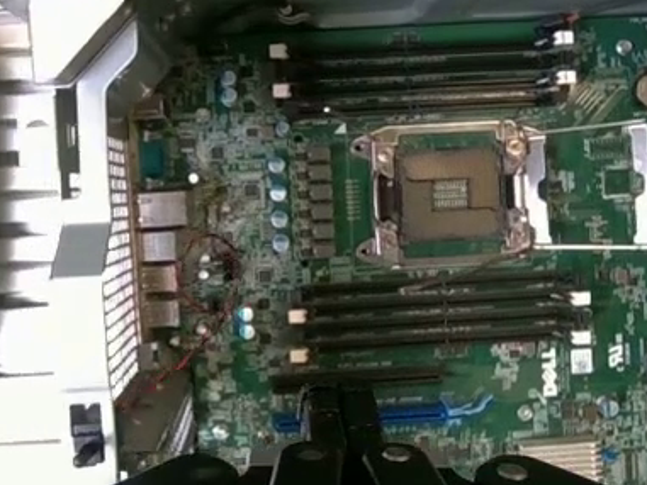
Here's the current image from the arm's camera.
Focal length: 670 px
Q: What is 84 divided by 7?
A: 84 divided by 7 is 12.
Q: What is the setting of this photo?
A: It is a close view from above into an open computer case, with a pale, ridged surface visible to the left.
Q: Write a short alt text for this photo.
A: A robot gripper reaches over the inside of an open computer with its circuit board exposed.
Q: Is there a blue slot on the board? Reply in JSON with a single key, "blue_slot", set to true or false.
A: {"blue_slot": true}
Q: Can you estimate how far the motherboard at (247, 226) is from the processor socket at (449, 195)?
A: It comes to 10.8 cm.
